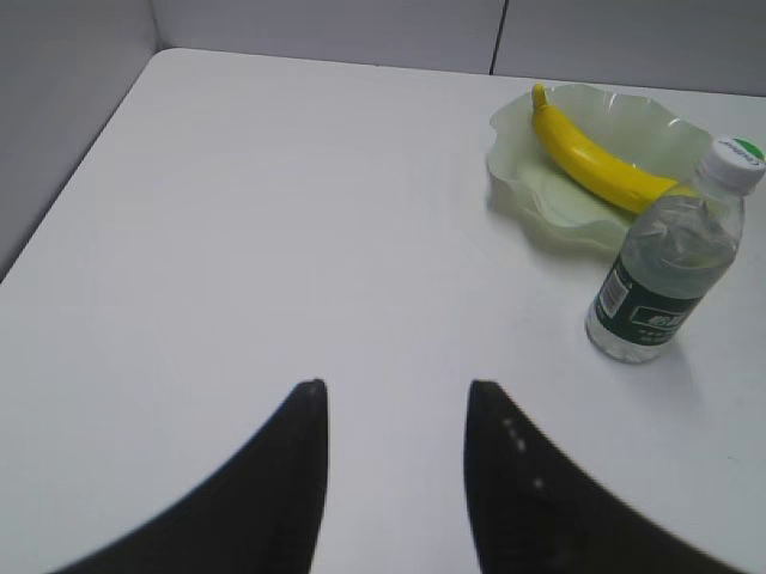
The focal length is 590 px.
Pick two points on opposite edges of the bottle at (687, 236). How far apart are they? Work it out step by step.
Actual span ≈ 16.7 cm
Opposite edges: (599, 348), (757, 149)
Span in pixels = sqrt((757 - 599)^2 + (348 - 149)^2) = 254 px
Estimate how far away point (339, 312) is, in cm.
43.9
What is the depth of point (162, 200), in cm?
51.2
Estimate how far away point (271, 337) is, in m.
0.420
